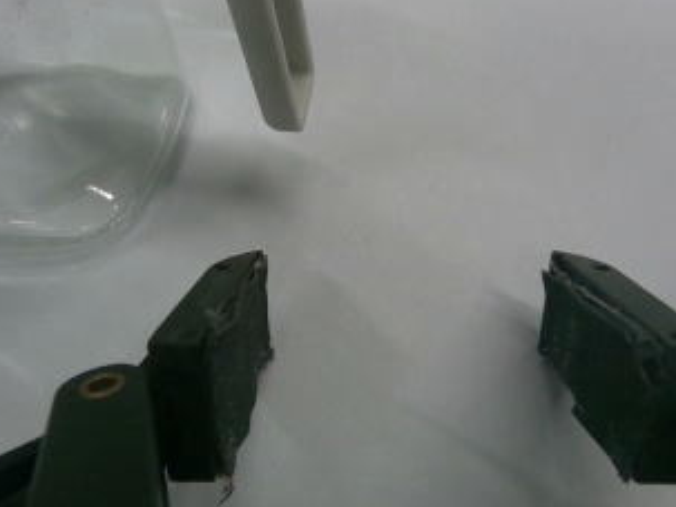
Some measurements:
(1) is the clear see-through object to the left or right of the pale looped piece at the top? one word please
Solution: left
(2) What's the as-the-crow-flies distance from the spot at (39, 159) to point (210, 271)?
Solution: Around 88 millimeters.
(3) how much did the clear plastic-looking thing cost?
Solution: i can't tell its price from the photo.
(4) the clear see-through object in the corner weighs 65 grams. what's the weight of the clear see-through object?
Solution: 65 grams
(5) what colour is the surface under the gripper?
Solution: it's a plain white or light grey.
